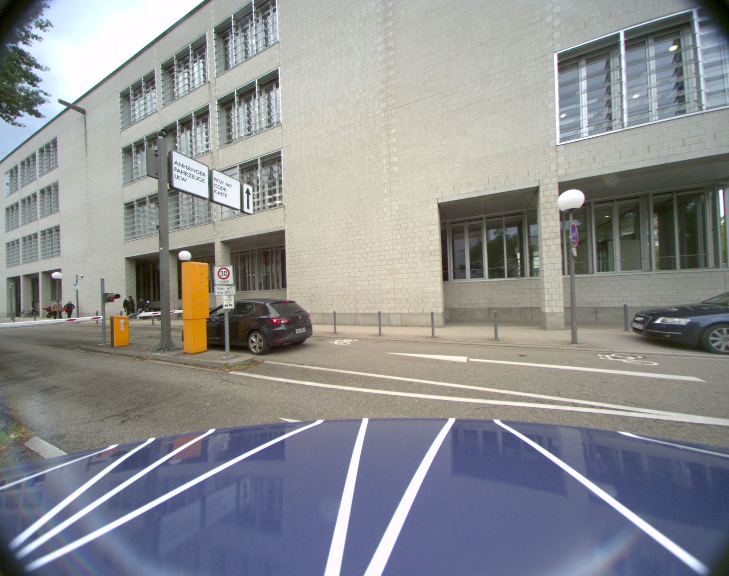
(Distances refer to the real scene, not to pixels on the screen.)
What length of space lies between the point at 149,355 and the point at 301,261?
700 centimetres

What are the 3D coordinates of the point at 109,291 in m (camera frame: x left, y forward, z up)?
(20.40, 20.39, -0.03)

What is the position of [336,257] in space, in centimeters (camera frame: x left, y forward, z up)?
(134, 1162, 150)

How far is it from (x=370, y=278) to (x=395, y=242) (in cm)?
183

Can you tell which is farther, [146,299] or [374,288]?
[146,299]

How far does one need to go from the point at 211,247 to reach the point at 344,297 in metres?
10.2

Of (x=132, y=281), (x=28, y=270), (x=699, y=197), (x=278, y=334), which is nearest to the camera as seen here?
(x=278, y=334)

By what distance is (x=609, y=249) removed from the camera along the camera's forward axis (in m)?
10.4

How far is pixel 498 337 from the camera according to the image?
29.0 feet

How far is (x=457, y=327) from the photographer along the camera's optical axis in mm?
11263

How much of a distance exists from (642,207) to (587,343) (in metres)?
6.34

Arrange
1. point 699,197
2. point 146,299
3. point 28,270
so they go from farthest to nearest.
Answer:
1. point 28,270
2. point 146,299
3. point 699,197

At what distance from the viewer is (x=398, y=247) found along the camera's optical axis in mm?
10379

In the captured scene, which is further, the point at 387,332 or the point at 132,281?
the point at 132,281

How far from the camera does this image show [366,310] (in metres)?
11.0

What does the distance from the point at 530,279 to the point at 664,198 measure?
5361 mm

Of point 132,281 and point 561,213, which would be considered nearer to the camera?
point 561,213

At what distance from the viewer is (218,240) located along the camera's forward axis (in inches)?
589

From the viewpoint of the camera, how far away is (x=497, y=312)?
36.8ft

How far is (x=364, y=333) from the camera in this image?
32.5 feet

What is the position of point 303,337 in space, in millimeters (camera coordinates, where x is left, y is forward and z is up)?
(1683, 6954, -1275)

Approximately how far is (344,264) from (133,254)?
17.8 metres

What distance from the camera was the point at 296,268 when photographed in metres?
12.6
